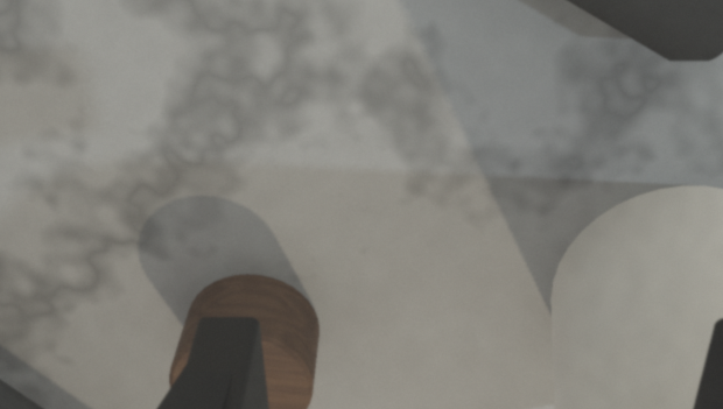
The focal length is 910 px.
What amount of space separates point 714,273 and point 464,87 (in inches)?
2.37

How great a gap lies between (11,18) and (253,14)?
0.153 feet

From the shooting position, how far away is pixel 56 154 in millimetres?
195

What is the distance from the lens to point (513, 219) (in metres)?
0.200

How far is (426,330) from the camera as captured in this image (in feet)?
0.710

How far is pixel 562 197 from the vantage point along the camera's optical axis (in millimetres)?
196

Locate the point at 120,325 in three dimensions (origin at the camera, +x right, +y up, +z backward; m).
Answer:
(-0.057, -0.029, -0.219)

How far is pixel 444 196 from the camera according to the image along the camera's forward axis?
19.7 cm

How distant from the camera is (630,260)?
0.577 feet

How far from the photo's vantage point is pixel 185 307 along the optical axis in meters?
0.215

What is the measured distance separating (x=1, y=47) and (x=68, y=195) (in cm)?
3.4

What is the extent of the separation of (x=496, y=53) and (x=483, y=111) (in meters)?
0.013

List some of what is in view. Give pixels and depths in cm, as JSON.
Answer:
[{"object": "cup", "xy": [662, 319], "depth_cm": 15.4}, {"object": "cylinder", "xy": [280, 338], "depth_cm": 19.3}]

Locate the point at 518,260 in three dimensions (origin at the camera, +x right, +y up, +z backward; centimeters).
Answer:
(3.5, -1.3, -20.5)

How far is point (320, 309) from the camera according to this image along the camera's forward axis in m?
0.214
